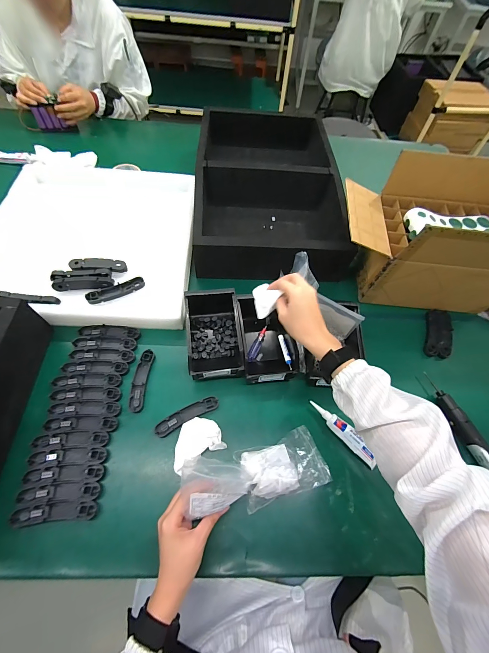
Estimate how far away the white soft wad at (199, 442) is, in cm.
49.7
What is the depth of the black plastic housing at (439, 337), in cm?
65.7
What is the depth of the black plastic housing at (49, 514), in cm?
43.9
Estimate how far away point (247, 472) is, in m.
0.413
